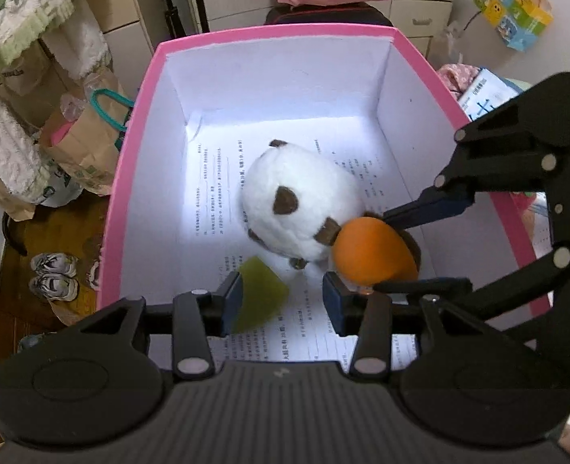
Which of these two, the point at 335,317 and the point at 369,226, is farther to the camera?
the point at 369,226

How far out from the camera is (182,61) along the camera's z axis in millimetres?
212

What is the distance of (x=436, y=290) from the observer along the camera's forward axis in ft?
0.399

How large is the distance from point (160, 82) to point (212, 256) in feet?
0.467

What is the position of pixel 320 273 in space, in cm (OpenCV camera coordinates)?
(2.6, 3.1, 22.3)

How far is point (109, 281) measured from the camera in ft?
0.378

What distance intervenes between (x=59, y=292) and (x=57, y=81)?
75.3 centimetres

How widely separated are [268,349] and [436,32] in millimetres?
1377

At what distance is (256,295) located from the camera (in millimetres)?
205

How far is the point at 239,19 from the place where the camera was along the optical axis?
738mm

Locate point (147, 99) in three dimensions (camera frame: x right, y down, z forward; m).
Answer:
(-0.093, -0.088, 0.174)

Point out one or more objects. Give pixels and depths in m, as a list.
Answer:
- box floor (212, 185): 0.259 m

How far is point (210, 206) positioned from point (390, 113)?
18.4 centimetres

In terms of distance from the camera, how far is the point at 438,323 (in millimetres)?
84

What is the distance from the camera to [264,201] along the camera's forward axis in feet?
0.602

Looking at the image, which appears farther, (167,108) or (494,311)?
(167,108)

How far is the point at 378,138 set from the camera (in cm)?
28.1

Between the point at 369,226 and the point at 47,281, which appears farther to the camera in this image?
the point at 47,281
